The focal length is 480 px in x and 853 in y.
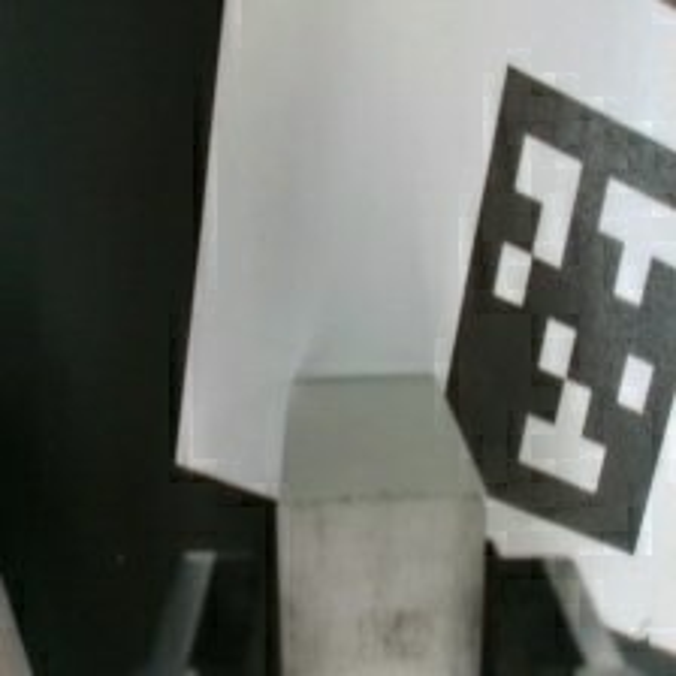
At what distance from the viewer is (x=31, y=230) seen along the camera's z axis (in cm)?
9.3

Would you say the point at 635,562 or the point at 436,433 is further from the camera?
the point at 635,562

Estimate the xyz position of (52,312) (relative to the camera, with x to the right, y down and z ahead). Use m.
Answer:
(-0.058, -0.002, 0.096)

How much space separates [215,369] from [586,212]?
0.08 m

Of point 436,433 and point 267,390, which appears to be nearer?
point 436,433

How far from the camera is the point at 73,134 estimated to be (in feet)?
0.30

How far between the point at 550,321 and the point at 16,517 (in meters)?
0.12

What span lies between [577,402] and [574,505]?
13mm

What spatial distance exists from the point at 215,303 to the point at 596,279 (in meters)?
0.08

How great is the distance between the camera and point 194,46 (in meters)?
0.09

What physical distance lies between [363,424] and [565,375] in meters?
0.05

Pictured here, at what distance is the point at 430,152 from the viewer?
94 millimetres

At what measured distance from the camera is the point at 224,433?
10.0cm

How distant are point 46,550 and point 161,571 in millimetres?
24

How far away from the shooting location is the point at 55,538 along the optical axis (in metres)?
0.10

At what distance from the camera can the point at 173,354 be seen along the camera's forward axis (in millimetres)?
98

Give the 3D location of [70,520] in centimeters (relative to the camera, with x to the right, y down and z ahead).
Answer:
(-5.8, 2.2, 10.2)

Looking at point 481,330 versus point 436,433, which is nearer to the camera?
point 436,433

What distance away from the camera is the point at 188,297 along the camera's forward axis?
96 millimetres

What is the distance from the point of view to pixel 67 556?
0.10 meters

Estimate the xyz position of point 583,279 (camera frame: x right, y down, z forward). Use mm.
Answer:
(50, -6, 98)
